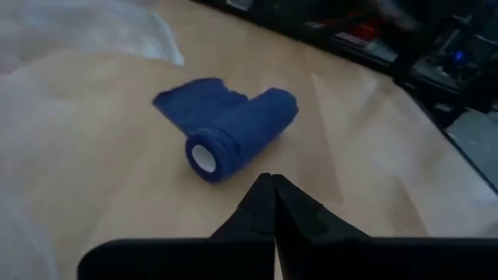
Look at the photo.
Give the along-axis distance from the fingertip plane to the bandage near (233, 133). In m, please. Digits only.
0.079
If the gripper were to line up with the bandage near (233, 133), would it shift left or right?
left
